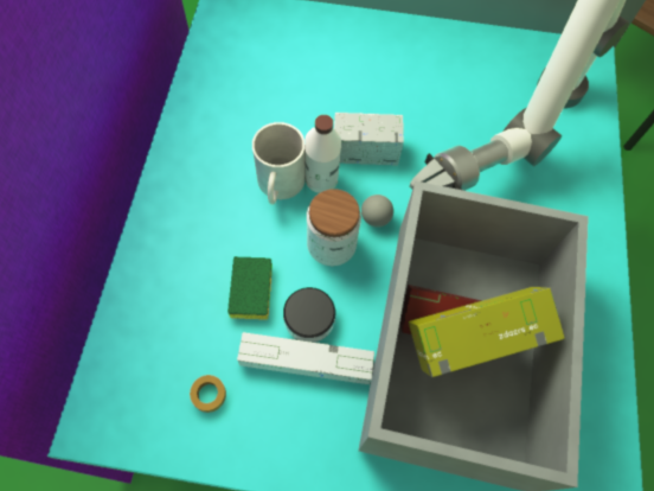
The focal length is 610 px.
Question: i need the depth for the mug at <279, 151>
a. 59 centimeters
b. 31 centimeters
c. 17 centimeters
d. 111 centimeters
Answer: d. 111 centimeters

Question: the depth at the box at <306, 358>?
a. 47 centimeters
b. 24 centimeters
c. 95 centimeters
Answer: c. 95 centimeters

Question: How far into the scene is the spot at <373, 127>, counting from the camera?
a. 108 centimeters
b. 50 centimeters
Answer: a. 108 centimeters

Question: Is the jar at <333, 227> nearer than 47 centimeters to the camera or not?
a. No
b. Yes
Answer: a. No

